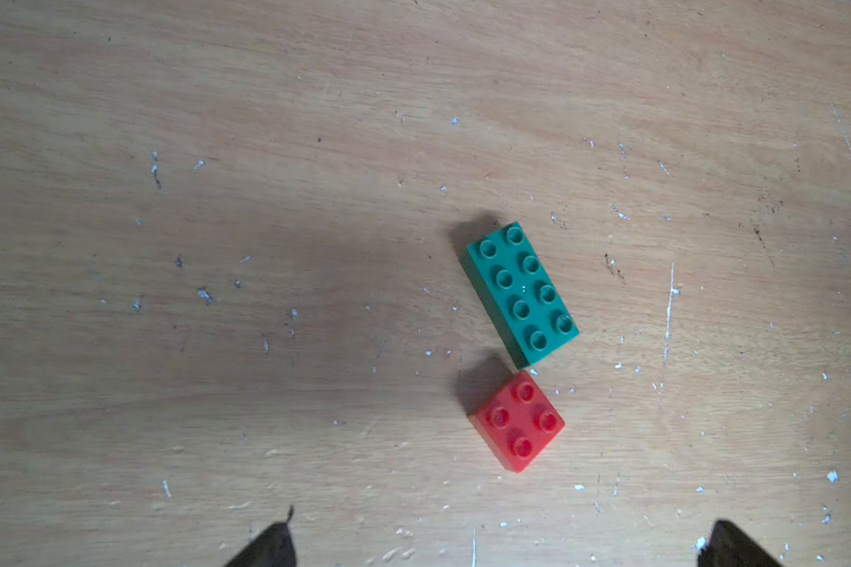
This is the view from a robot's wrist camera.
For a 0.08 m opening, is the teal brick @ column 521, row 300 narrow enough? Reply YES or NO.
YES.
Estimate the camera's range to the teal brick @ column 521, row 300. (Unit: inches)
About 8 in from the camera.
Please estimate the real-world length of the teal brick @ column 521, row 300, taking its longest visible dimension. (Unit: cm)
Around 6 cm, longest side.
